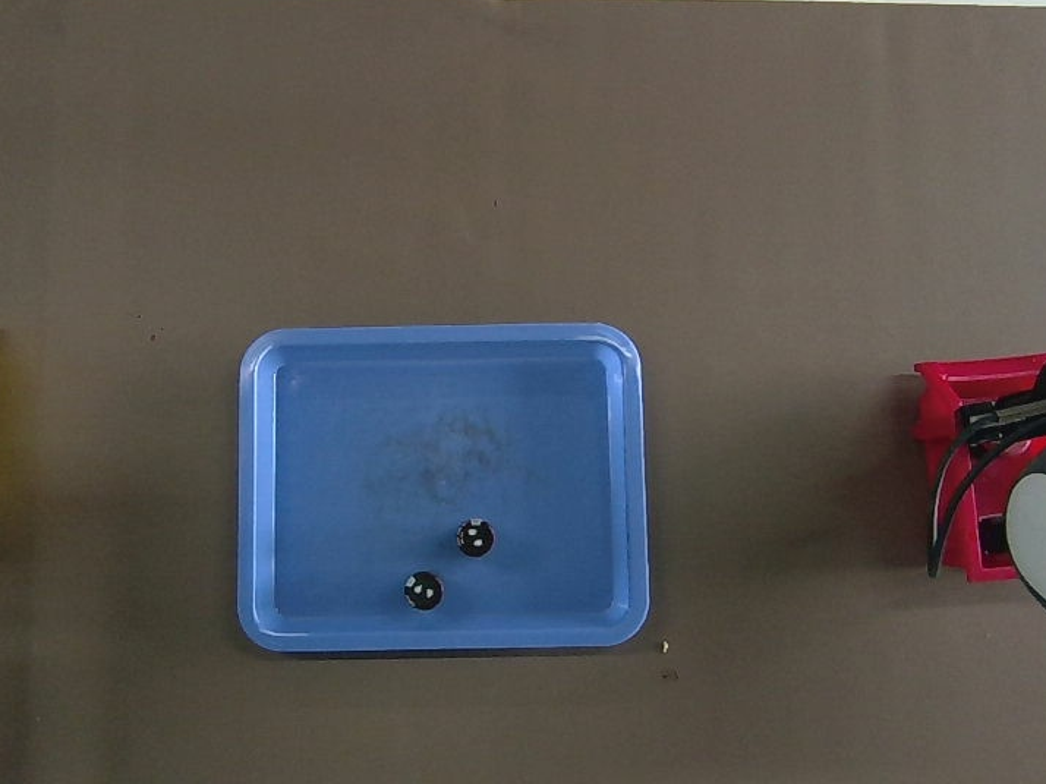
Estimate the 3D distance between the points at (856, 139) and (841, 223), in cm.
7.6
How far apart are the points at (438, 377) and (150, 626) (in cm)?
32.0
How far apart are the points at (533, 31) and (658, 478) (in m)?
0.412
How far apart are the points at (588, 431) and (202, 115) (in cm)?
43.9
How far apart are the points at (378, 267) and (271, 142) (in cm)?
14.7
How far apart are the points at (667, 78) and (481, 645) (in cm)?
51.8
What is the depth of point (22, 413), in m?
0.850
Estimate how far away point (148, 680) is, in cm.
83.7
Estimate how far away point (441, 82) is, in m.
0.889
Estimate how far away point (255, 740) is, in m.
0.825
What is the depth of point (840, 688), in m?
0.835
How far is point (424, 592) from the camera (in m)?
0.788
